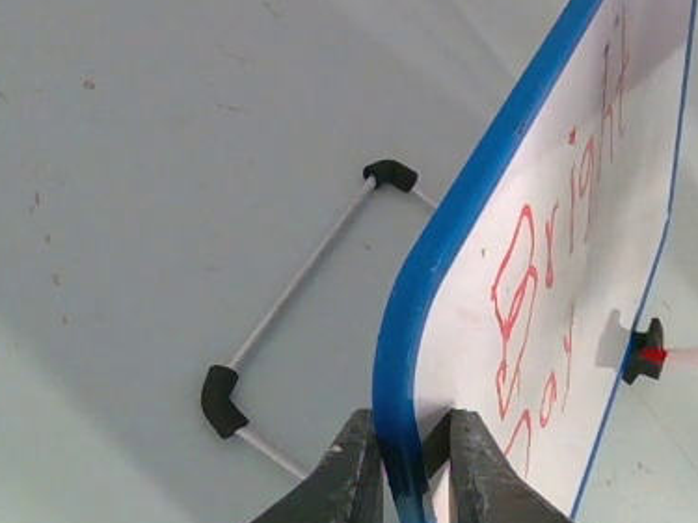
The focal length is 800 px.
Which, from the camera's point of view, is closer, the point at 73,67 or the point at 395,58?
the point at 73,67

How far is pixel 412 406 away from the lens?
0.416 ft

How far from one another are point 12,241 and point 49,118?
5.5 cm

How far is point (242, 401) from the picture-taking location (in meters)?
0.294

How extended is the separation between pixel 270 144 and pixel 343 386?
0.112 meters

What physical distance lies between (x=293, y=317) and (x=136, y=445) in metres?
0.080

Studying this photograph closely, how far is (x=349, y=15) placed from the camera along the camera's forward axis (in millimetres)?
420

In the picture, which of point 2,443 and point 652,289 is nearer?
point 2,443

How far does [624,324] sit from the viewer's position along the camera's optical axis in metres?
0.345

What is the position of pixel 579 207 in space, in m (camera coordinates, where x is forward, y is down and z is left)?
(0.214, -0.015, -0.063)

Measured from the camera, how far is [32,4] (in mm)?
337

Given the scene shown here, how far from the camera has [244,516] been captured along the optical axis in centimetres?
27.3

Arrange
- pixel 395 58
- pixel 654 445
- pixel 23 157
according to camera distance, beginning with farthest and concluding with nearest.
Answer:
pixel 395 58, pixel 654 445, pixel 23 157

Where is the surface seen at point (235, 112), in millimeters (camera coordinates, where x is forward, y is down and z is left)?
(357, -63, 47)

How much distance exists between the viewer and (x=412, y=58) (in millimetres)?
427

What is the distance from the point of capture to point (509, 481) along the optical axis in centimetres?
10.2

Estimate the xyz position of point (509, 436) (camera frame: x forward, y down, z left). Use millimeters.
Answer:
(191, 43, -39)

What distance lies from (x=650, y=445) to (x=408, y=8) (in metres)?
0.264

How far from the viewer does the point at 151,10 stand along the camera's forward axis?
36.3 centimetres

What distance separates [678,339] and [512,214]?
11.98 inches

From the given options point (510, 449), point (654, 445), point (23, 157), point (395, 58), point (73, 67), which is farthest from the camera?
point (395, 58)

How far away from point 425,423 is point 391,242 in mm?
233

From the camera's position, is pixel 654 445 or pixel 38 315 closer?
pixel 38 315
